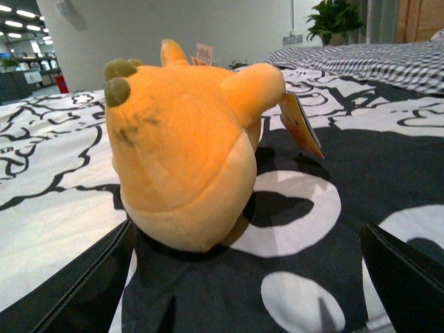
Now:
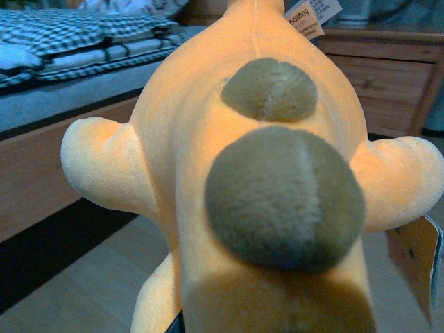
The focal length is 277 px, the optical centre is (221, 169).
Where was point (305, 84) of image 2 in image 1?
moved
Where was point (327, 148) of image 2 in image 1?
moved
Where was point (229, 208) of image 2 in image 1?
moved
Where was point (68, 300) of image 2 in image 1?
out of view
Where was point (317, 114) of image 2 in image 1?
moved
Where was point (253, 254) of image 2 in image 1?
on the gripper
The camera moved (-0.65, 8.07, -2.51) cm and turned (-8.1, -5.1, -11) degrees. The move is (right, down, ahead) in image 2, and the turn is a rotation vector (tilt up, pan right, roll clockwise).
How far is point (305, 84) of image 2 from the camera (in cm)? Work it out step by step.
In image 1: it moved, so can't triangulate
Estimated depth ≈ 6.1 cm
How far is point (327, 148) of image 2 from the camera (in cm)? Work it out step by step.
In image 1: it moved, so can't triangulate
Estimated depth ≈ 5.3 cm
